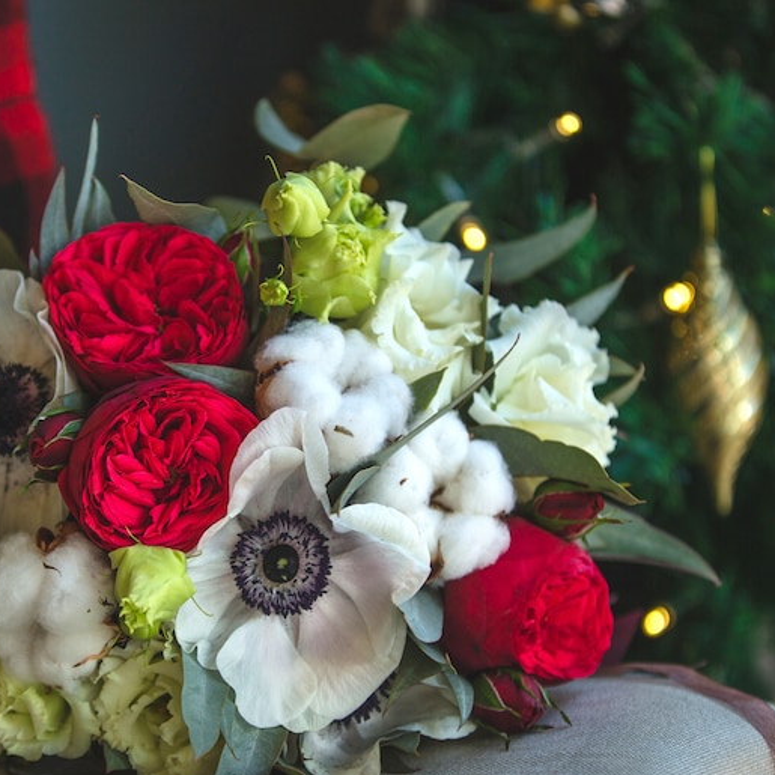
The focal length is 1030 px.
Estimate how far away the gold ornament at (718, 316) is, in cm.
82.4
